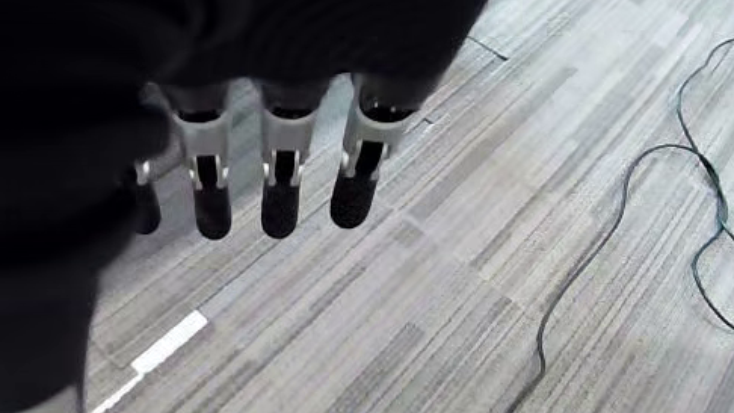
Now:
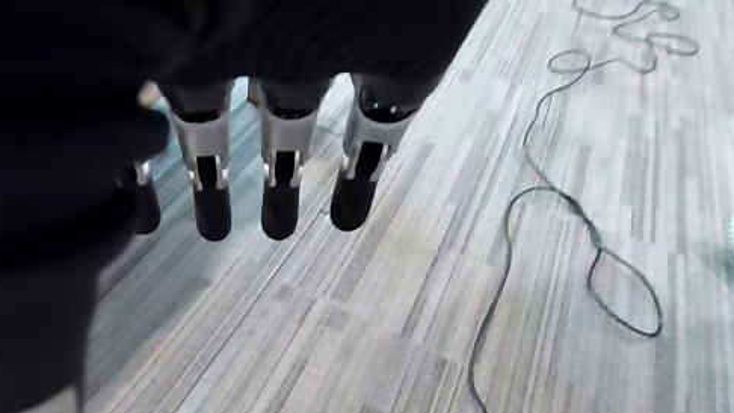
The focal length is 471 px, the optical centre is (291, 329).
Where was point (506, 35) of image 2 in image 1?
on the gripper
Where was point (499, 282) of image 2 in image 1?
on the gripper
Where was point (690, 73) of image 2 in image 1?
out of view
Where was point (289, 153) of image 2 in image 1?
on the gripper
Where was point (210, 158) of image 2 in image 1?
on the gripper
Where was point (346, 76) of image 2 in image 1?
on the gripper
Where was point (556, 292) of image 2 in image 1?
on the gripper
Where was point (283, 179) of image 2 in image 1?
on the gripper
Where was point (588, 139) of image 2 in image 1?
on the gripper
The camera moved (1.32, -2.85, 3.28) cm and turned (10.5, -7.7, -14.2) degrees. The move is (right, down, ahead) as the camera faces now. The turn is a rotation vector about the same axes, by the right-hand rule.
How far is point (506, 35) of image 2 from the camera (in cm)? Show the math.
Same point in image 1: it moves with the camera, so can't triangulate
Depth by eye ≈ 5.4 cm
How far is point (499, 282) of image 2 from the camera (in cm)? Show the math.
Same point in image 1: it moves with the camera, so can't triangulate
Depth by eye ≈ 6.7 cm
